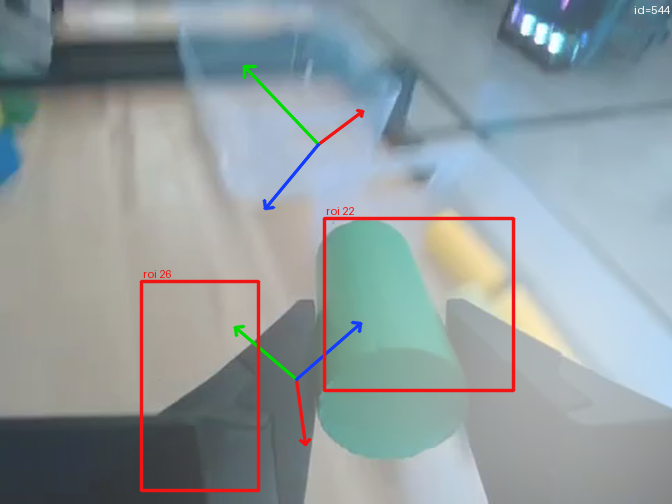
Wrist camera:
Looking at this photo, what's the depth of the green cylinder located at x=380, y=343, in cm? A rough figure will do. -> 8 centimeters or so.
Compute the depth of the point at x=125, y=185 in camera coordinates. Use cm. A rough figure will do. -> It's roughly 35 centimeters from the lens.
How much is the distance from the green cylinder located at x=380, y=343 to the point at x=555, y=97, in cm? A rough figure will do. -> approx 295 centimeters
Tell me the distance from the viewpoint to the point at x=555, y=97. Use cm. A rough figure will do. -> Roughly 260 centimeters from the viewpoint.
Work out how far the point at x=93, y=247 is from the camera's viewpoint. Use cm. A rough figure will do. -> Its depth is about 30 centimeters.
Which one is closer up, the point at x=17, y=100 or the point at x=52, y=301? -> The point at x=52, y=301 is nearer.
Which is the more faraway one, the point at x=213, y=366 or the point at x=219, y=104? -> My answer is the point at x=219, y=104.
